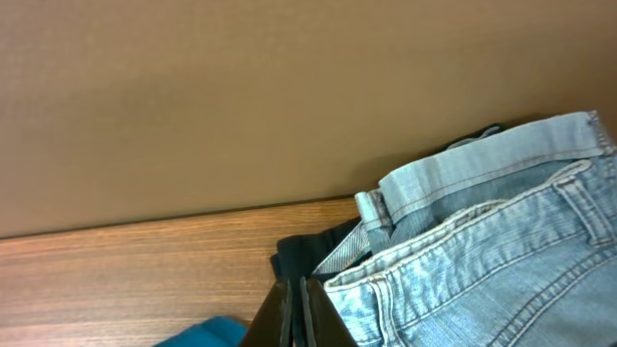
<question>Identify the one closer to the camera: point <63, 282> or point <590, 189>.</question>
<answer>point <590, 189></answer>
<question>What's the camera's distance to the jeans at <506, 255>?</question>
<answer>8.8 in</answer>
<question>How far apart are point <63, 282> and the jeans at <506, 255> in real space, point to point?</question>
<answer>15.9 in</answer>
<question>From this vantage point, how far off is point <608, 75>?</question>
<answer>8.4 in</answer>
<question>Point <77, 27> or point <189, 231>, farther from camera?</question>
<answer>point <189, 231></answer>
